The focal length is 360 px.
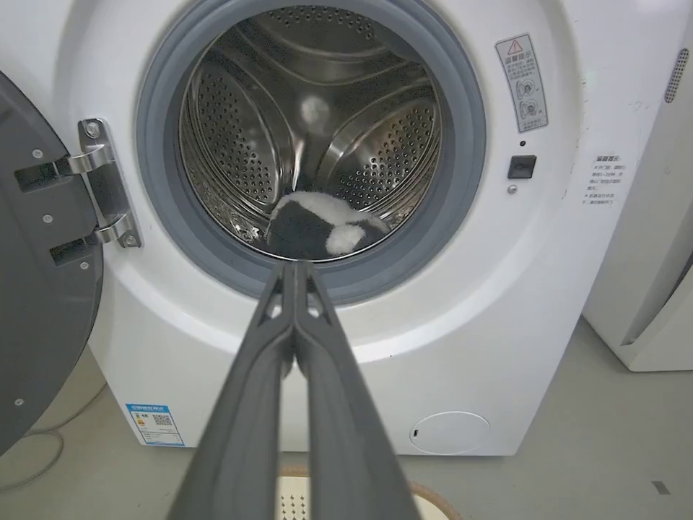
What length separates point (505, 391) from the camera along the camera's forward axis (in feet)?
1.624

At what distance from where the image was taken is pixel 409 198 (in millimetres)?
434

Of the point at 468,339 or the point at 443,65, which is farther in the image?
the point at 468,339

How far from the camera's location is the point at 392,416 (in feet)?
1.705

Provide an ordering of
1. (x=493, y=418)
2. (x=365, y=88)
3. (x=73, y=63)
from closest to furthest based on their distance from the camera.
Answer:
(x=73, y=63) → (x=365, y=88) → (x=493, y=418)

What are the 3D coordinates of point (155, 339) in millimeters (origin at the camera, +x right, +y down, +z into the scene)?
(-248, 105, 433)

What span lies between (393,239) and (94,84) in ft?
1.162

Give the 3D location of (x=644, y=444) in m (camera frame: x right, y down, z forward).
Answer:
(0.496, 0.308, 0.631)

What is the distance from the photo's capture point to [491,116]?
33.0 centimetres

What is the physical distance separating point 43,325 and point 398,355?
389mm

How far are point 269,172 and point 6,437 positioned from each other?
16.47 inches

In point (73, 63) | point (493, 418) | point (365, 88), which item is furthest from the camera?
point (493, 418)

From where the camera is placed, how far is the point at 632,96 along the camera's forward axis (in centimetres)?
30.6

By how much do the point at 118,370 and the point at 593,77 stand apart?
0.625 meters

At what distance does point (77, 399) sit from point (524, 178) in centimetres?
87.6

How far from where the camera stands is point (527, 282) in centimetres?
40.0

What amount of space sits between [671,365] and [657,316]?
134mm

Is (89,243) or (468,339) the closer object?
(89,243)

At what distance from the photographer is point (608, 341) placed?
801 millimetres

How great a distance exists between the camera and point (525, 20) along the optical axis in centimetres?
28.9

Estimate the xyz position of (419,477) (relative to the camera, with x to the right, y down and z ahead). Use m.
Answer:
(0.112, 0.341, 0.574)

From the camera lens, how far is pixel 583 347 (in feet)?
2.700
